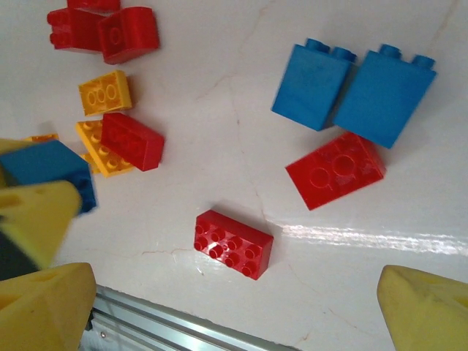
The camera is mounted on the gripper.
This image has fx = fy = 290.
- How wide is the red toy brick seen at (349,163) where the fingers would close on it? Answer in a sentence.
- The width across the red toy brick seen at (349,163) works out to 3.1 centimetres.
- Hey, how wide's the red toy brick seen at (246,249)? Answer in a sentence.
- A gripper closing on the red toy brick seen at (246,249) needs an opening of about 3.4 centimetres.
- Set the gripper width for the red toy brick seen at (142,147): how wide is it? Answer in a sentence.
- To fit around the red toy brick seen at (142,147), the fingers should spread 3.6 centimetres.
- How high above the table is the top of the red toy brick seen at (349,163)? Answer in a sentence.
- The top of the red toy brick seen at (349,163) is 2.4 centimetres above the table.
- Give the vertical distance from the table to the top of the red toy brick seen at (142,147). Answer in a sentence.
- Measured up from the table, the highest point of the red toy brick seen at (142,147) is at 2.3 centimetres.
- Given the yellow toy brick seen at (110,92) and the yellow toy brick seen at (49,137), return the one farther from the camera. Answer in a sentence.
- Of the pair the yellow toy brick seen at (110,92) and the yellow toy brick seen at (49,137), the one farther out is the yellow toy brick seen at (49,137).
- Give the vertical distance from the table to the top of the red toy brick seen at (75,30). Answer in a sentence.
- The top of the red toy brick seen at (75,30) is 4.0 centimetres above the table.
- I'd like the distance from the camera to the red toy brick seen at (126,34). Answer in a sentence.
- The distance from the camera to the red toy brick seen at (126,34) comes out to 23.2 centimetres.
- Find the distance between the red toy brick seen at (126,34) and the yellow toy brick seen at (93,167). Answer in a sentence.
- The distance from the red toy brick seen at (126,34) to the yellow toy brick seen at (93,167) is 14.4 centimetres.
